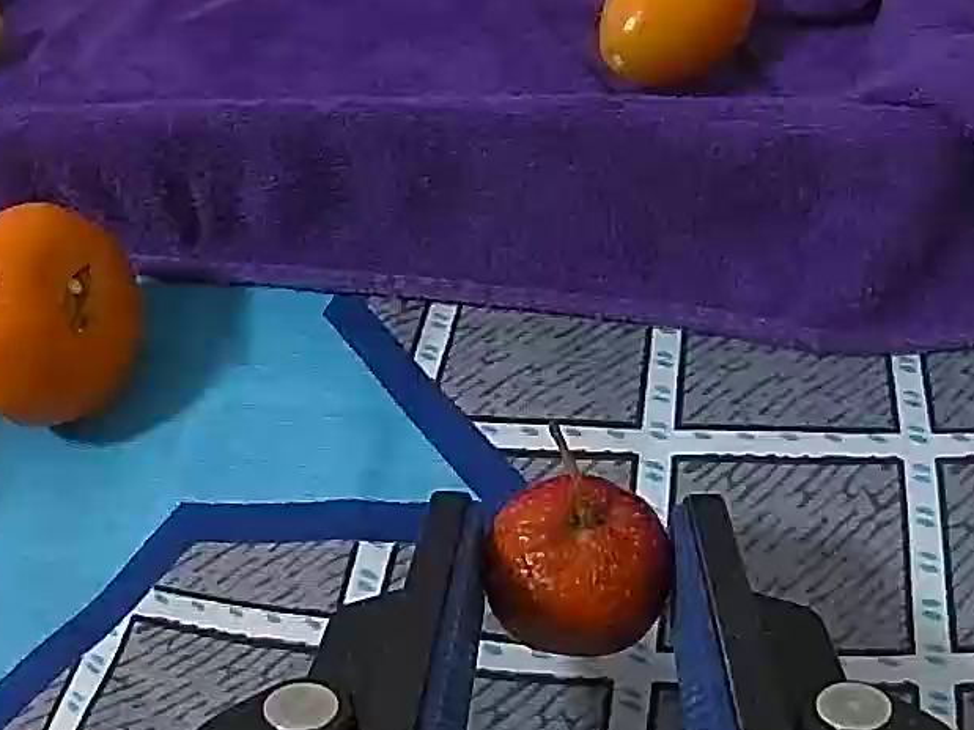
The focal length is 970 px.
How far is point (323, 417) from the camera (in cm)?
16.7
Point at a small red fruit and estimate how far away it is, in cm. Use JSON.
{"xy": [578, 551], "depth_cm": 10.8}
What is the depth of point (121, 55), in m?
0.261
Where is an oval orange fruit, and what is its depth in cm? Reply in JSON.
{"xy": [46, 317], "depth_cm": 15.3}
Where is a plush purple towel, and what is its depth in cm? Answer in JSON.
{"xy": [482, 167], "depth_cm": 16.7}
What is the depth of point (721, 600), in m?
0.092
